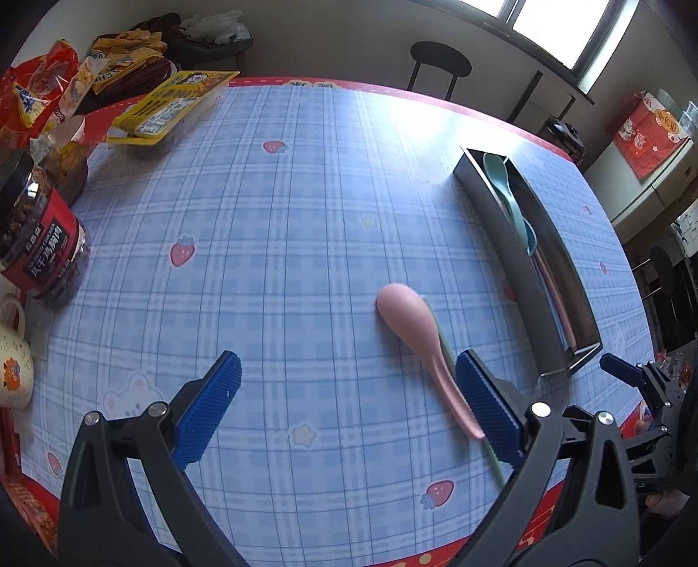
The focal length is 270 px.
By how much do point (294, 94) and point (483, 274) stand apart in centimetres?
37.3

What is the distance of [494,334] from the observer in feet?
0.729

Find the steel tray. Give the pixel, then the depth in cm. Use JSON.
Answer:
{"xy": [493, 227], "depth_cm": 26.4}

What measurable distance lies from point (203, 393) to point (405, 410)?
0.152m

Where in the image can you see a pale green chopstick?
(493,458)

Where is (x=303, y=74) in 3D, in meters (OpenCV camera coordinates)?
(-0.199, -0.891, 0.903)

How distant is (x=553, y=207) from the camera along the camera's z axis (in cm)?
34.8

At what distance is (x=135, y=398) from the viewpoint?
0.466ft

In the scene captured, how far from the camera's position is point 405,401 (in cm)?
18.4

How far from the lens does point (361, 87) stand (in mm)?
387

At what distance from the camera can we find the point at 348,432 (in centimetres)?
16.8

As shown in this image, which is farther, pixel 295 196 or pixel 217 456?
pixel 295 196

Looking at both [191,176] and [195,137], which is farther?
[195,137]

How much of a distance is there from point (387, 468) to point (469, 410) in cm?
7.7

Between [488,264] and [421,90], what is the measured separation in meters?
1.160

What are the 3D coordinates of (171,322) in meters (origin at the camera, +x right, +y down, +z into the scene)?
(-0.139, 0.033, 0.175)

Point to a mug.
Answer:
[13,349]

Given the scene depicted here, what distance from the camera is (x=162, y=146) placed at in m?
0.233

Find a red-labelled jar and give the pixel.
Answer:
(39, 244)

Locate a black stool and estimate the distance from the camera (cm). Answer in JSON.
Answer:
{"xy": [441, 66], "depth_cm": 74.7}

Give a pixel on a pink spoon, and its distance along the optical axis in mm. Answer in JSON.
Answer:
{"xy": [415, 332], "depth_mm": 190}

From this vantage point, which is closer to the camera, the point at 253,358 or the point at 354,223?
the point at 253,358

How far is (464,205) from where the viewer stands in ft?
0.951
